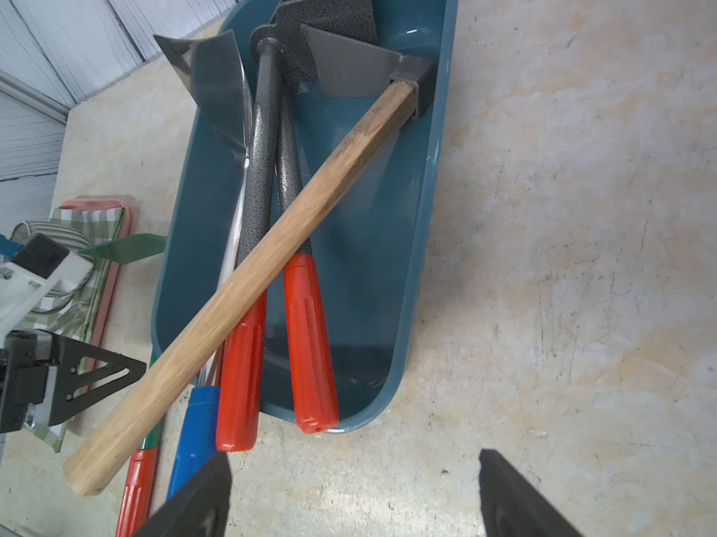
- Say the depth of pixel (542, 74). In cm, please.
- I'd estimate 24.6 centimetres.
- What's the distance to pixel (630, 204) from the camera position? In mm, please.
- Its depth is about 203 millimetres.
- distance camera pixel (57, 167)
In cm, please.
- It's 65.0 centimetres away.
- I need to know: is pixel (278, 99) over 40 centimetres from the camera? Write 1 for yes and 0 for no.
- 0
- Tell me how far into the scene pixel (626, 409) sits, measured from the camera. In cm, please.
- Around 18.2 centimetres.
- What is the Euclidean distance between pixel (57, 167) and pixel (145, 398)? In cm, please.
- 76.1 centimetres or so.
